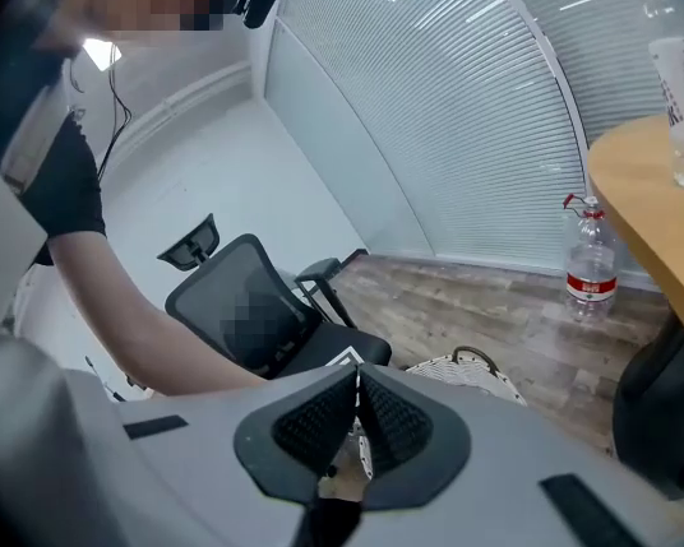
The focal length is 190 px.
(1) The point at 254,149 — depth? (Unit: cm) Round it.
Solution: 205 cm
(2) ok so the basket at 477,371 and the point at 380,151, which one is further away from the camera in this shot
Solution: the point at 380,151
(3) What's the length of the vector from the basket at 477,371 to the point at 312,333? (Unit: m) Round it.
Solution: 0.72 m
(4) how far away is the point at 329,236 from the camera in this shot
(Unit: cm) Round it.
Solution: 253 cm
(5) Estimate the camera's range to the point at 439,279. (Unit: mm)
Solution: 1326 mm
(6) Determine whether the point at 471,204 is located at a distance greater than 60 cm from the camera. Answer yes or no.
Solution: yes
